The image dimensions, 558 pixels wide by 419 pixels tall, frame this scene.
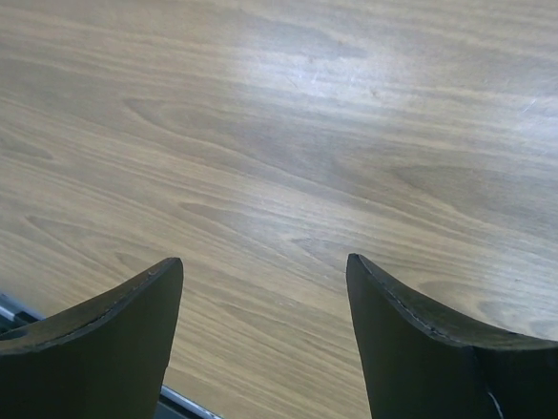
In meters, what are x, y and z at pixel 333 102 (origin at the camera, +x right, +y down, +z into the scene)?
(0.035, -0.068, 0.242)

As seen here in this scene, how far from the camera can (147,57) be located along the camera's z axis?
0.951 ft

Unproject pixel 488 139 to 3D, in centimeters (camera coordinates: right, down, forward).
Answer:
(11.9, -3.9, 21.3)

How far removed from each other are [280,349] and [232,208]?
117mm

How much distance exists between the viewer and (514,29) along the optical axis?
0.199 meters

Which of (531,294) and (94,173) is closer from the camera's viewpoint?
(531,294)

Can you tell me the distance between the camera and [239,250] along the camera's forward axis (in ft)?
0.951

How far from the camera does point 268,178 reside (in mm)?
270

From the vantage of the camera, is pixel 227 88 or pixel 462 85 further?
pixel 227 88

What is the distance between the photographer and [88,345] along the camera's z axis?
0.249 ft

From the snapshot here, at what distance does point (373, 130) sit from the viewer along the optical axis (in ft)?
0.774

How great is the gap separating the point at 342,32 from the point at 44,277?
0.373 m

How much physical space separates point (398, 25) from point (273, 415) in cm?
30.1

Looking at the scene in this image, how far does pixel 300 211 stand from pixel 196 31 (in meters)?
0.149

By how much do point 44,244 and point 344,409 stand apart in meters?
0.327

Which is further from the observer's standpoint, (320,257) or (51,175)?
(51,175)

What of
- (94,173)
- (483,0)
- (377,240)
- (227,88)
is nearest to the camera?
(483,0)

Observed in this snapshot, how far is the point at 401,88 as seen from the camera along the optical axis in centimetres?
22.5

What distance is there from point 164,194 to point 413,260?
0.197 meters

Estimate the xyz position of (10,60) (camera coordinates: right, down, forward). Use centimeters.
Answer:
(-25.1, -13.9, 34.8)

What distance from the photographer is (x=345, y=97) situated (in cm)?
23.9

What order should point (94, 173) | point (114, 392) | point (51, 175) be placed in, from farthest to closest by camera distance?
point (51, 175) → point (94, 173) → point (114, 392)

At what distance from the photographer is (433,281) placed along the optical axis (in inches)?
9.39
